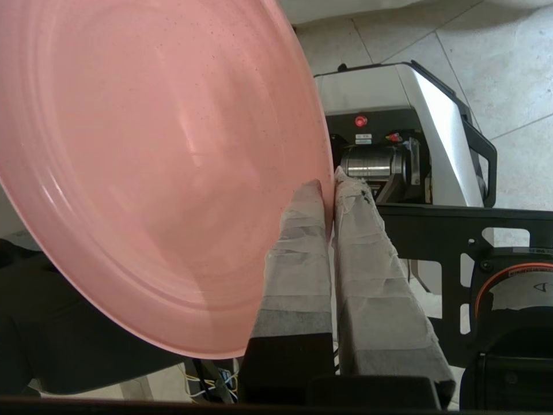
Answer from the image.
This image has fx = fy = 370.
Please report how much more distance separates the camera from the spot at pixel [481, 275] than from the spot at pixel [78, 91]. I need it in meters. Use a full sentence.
Relative to the spot at pixel [78, 91], the spot at pixel [481, 275] is further back by 0.09 m.
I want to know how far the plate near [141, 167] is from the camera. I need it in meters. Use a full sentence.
Relative to the camera, the plate near [141, 167] sits at a depth of 0.22 m.
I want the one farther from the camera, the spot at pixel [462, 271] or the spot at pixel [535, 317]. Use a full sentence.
Comparing how far the spot at pixel [462, 271] and the spot at pixel [535, 317] are from the camera, the farther is the spot at pixel [462, 271].
